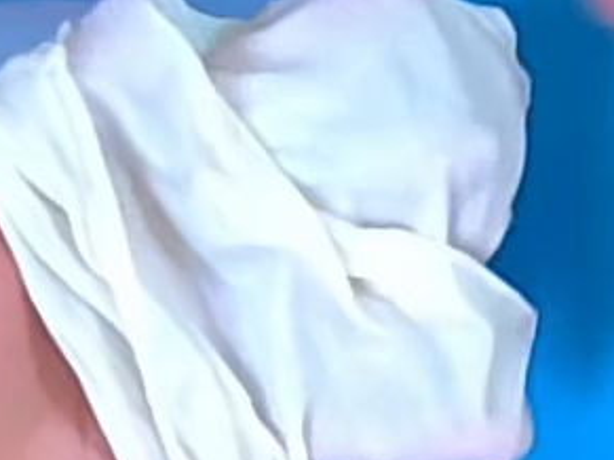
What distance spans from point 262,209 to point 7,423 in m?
0.063

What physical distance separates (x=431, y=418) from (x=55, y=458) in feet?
0.240

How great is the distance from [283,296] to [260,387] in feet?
0.071

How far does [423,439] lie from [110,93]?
0.091m

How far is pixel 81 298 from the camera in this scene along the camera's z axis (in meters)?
0.244

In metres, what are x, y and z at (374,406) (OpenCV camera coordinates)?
(0.013, 0.034, 0.261)

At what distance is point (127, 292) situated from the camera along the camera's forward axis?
0.248 meters

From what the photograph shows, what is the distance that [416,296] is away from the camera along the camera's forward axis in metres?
0.259

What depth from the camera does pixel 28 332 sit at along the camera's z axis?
0.789ft

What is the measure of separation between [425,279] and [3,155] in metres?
0.085

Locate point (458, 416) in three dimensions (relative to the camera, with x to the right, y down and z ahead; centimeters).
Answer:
(2.9, 3.6, 25.9)

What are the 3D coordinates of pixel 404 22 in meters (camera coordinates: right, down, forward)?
(0.019, -0.042, 0.264)

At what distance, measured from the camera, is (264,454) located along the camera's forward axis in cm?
26.7

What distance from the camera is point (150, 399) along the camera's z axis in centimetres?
25.4

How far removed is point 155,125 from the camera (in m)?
0.248

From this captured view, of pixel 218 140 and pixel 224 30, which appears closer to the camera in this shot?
pixel 218 140

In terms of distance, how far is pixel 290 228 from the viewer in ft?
0.835

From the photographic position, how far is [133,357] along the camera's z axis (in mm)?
251
